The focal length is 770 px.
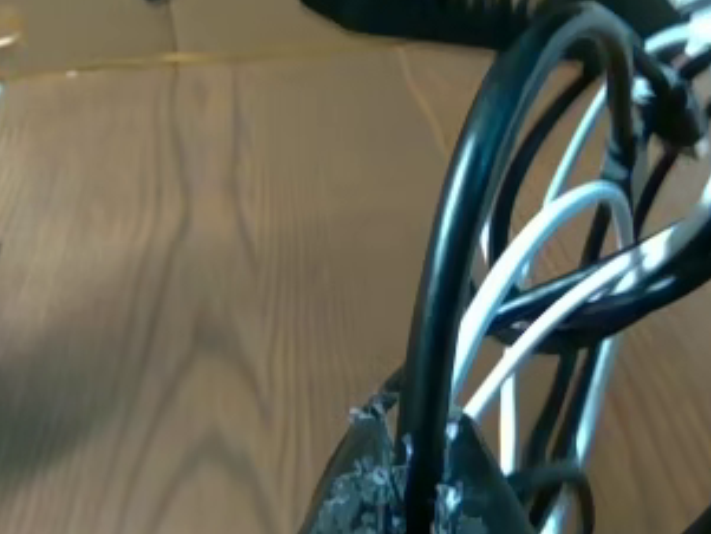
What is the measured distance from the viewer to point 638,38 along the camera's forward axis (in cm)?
17.4

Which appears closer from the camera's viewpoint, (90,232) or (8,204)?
(90,232)

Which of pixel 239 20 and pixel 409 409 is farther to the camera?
pixel 239 20

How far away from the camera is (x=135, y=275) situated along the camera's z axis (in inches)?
22.74

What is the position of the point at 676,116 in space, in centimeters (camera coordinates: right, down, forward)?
(8.0, -3.7, 18.3)

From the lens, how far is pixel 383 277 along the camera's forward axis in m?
0.560

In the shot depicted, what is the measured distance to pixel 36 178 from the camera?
27.56 inches

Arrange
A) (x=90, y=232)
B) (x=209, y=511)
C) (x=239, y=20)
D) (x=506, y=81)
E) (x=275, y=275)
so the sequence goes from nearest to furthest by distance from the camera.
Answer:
(x=506, y=81) → (x=209, y=511) → (x=275, y=275) → (x=90, y=232) → (x=239, y=20)

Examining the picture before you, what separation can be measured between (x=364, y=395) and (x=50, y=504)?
0.179 m

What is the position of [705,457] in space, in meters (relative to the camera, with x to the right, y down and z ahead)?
(0.192, 0.104, 0.417)

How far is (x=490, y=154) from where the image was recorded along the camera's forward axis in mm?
92

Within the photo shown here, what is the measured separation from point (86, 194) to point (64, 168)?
0.198 feet

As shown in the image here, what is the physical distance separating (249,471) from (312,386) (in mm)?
70

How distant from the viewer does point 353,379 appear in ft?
1.575

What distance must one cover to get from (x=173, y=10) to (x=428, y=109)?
32.9 centimetres

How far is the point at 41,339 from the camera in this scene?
527mm

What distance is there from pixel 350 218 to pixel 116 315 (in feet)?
0.641

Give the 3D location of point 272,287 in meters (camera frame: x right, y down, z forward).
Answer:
(-0.058, 0.013, 0.559)

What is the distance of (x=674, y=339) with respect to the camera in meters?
0.494

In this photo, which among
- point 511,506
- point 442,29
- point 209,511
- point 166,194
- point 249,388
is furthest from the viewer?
point 166,194

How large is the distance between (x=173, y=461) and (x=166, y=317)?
125 millimetres

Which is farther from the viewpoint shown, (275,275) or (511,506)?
(275,275)

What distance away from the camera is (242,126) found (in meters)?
0.767
